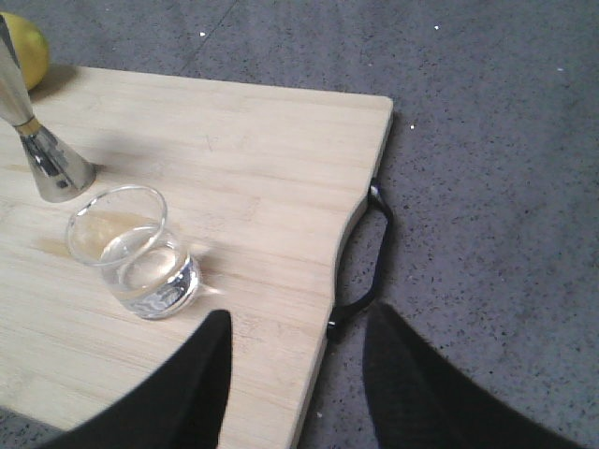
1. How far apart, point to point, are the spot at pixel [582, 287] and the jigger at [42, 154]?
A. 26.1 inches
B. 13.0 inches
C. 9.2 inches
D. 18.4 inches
B
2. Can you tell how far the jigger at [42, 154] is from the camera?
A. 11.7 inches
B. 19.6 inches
A
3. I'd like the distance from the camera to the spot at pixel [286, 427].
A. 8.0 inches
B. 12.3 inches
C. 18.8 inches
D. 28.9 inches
A
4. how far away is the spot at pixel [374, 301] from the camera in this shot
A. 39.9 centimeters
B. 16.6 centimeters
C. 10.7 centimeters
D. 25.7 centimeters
D
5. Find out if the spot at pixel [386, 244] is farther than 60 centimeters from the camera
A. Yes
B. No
B
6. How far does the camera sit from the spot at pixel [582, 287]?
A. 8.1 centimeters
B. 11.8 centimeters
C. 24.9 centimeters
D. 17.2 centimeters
C
